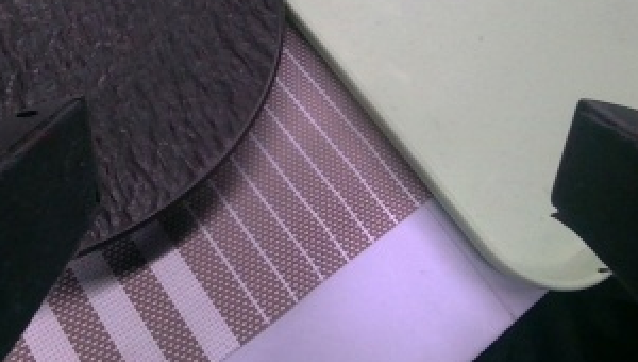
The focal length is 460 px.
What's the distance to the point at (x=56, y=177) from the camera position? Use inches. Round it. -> ~3 inches
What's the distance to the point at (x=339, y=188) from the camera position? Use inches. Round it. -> ~7 inches
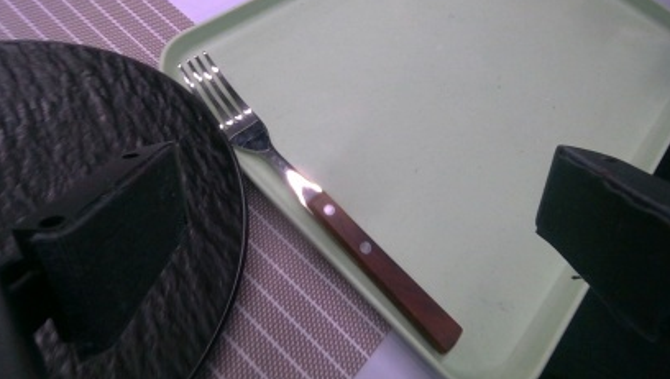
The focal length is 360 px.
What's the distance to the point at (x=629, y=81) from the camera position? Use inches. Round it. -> ~11 inches
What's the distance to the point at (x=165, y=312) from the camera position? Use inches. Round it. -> ~6 inches
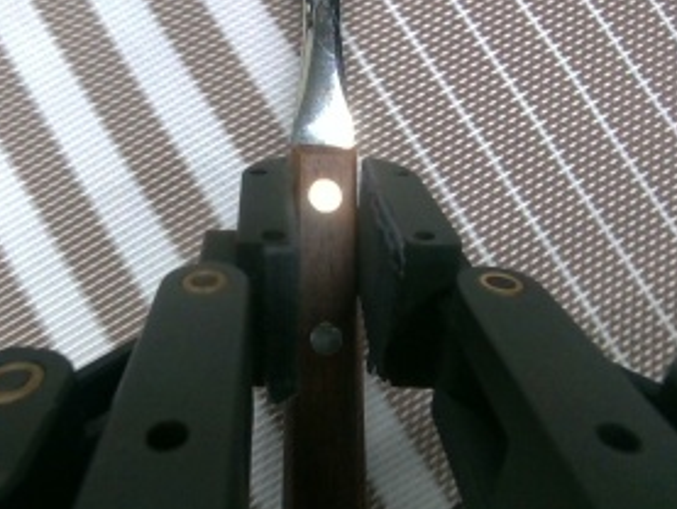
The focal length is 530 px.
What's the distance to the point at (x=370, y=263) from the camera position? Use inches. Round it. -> ~4 inches
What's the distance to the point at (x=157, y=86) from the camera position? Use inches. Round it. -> ~4 inches
